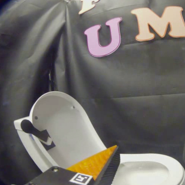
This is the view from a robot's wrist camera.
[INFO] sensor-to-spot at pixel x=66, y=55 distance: 99.9cm
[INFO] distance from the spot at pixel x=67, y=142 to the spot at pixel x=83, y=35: 89.6cm
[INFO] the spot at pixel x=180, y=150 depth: 55.8cm
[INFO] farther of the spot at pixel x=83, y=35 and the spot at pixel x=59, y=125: the spot at pixel x=83, y=35
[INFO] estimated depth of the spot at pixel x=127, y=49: 74.7cm
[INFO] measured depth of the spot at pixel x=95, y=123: 91.4cm
